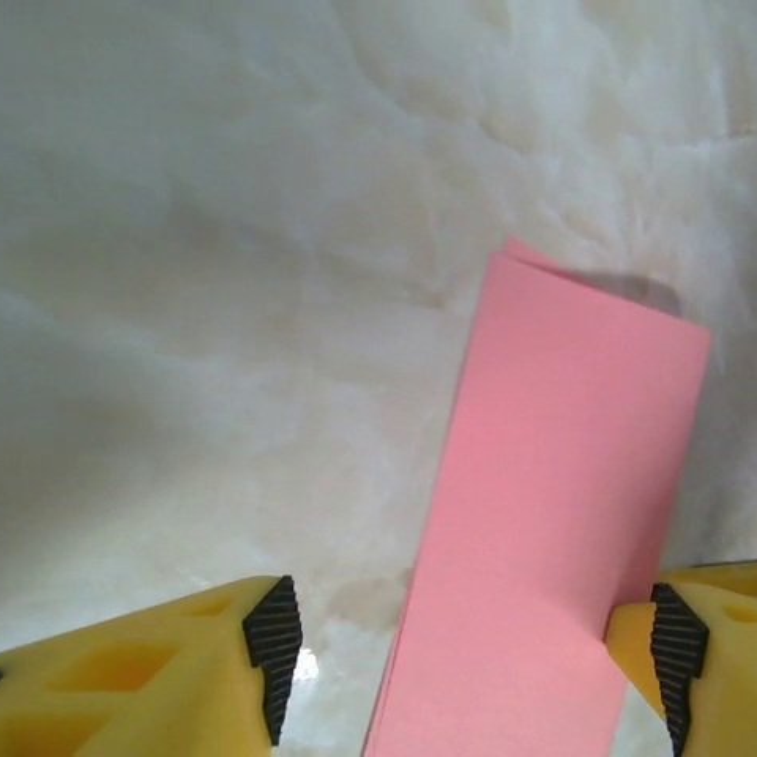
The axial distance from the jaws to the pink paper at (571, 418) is 94 mm.
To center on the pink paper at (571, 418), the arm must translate right.
